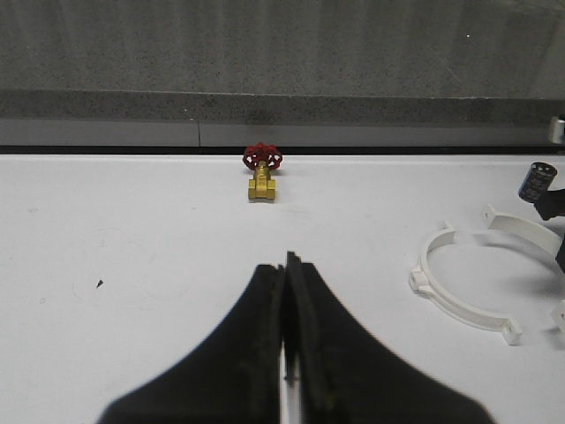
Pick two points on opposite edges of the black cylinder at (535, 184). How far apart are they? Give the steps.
True size: about 5.2 cm
Edge pixels: (527, 201), (546, 164)
Size in the image = sqrt((546 - 527)^2 + (201 - 164)^2) = 42 px
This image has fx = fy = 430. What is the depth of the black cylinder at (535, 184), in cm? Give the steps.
Distance = focal length * true size / size in the image = 430 * 5.2 / 42 = 53.2 cm
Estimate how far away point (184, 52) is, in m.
0.64
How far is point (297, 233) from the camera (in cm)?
49.9
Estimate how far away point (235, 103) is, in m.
0.57
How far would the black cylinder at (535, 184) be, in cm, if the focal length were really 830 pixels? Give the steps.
Distance = focal length * true size / size in the image = 830 * 5.2 / 42 = 102.8 cm
